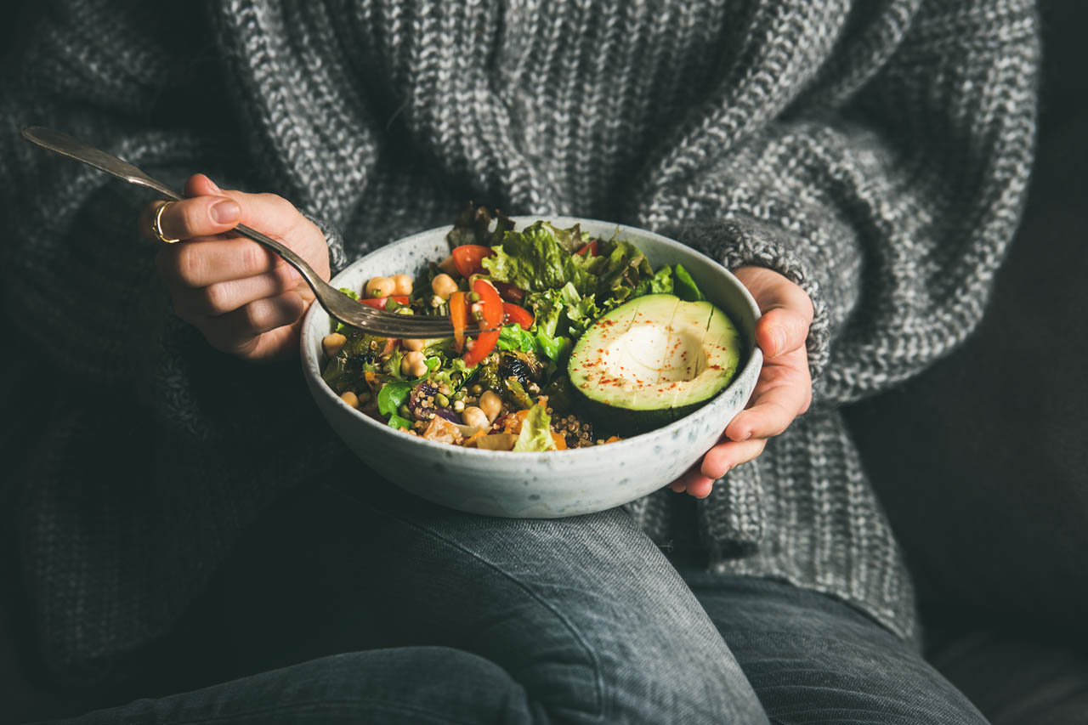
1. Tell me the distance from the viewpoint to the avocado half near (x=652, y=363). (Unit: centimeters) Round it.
about 45cm
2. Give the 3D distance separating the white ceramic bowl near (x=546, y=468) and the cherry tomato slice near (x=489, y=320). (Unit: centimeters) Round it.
about 9cm
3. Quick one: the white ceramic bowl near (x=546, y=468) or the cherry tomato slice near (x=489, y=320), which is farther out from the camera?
the cherry tomato slice
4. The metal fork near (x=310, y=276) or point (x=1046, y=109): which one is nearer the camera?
the metal fork near (x=310, y=276)
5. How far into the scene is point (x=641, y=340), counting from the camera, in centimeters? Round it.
about 45cm
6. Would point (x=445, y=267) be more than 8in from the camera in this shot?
yes
